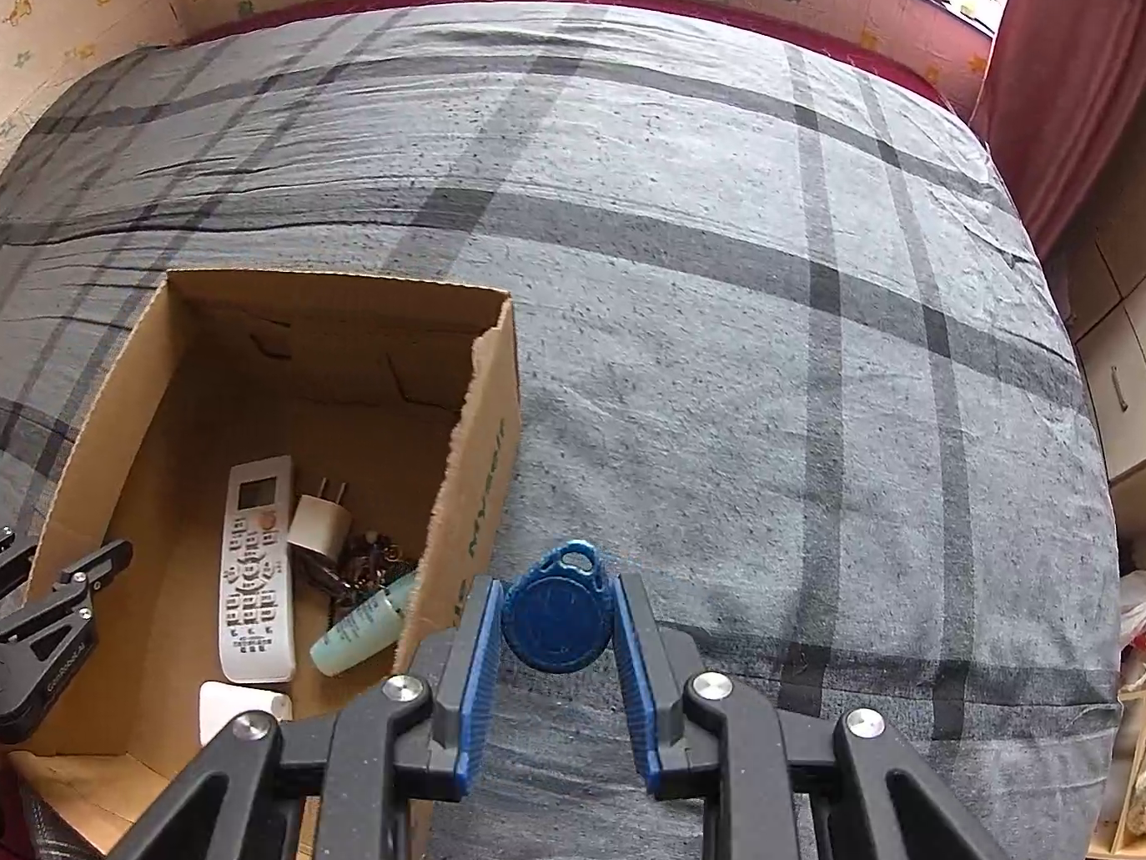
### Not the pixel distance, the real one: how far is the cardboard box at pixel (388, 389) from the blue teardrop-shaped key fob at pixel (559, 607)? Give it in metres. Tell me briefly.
Estimated: 0.214 m.

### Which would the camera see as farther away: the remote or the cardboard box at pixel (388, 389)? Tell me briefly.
That's the cardboard box.

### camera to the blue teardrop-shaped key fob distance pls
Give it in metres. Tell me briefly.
It's roughly 0.116 m from the lens.

